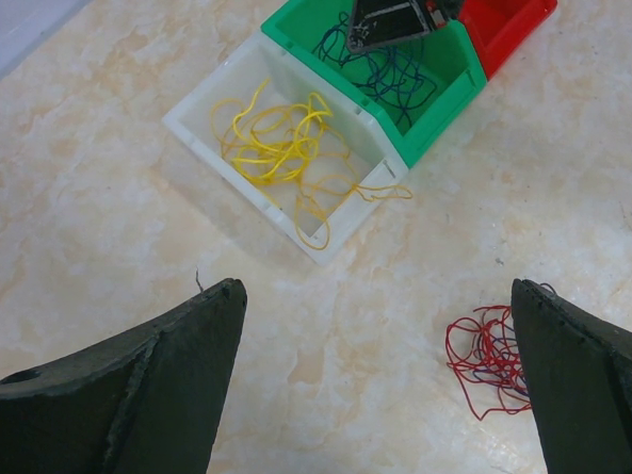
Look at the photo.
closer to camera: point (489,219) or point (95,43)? Point (489,219).
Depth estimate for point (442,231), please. 429 mm.
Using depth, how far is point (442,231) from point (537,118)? 157 mm.
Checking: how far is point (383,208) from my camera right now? 444 mm.
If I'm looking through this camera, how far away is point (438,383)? 396 mm.
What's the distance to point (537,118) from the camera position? 443 mm.
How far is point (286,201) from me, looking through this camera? 453 mm.
